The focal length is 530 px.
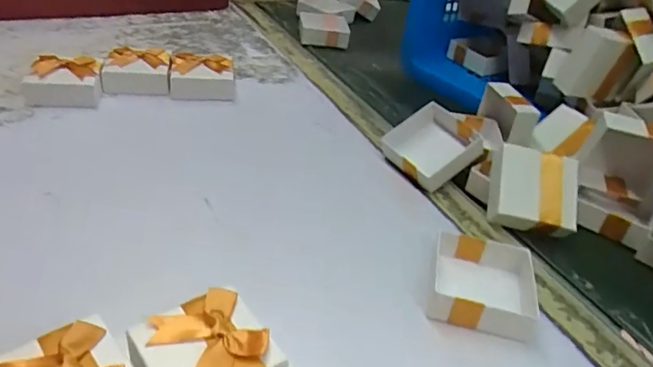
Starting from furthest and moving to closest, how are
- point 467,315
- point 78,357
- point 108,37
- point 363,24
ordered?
point 363,24
point 108,37
point 467,315
point 78,357

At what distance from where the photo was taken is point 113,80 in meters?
0.60

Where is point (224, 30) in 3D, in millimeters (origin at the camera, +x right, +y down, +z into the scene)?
(-154, -231, 805)

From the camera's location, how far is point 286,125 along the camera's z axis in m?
0.66

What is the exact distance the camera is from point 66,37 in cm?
70.4

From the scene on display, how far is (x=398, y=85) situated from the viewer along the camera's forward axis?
77.1cm

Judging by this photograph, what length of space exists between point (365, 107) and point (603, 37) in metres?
0.27

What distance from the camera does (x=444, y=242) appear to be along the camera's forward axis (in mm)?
422

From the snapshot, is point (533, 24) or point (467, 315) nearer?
point (467, 315)

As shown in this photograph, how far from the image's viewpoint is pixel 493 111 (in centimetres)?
59.1

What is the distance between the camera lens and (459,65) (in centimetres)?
72.6

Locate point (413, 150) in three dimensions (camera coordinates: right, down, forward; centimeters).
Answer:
(9.2, -3.4, 55.8)

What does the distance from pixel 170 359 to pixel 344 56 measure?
57.9 centimetres

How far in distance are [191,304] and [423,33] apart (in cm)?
57.3

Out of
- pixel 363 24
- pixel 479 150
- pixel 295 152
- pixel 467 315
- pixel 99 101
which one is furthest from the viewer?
pixel 363 24

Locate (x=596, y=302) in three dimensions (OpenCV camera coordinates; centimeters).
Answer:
(21.1, 9.3, 41.5)

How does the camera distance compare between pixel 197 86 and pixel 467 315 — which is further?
pixel 197 86

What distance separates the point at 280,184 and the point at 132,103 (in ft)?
0.66

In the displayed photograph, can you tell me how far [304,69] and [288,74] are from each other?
3.0cm

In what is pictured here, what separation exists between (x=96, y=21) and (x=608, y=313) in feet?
2.33

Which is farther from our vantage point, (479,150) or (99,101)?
(99,101)

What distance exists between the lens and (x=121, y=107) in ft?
1.99

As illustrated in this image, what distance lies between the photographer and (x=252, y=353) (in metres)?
0.30
